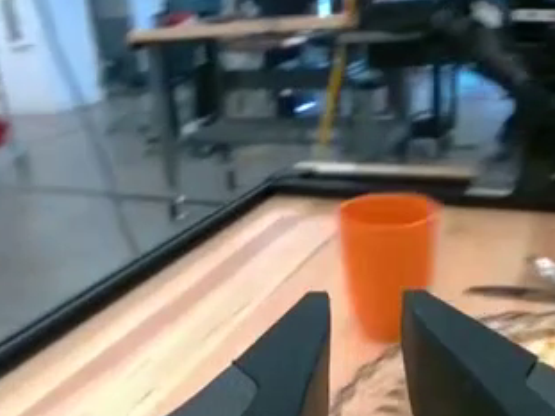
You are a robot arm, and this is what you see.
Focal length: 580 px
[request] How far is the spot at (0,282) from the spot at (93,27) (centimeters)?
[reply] 329.5 cm.
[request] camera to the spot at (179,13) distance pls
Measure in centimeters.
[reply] 361.6 cm.
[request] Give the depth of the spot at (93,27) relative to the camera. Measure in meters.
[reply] 5.338 m.
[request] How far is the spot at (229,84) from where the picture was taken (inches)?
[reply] 139.8 in.
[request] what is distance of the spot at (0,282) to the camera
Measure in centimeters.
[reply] 272.8 cm.
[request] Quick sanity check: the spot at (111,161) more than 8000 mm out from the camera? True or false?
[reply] False.
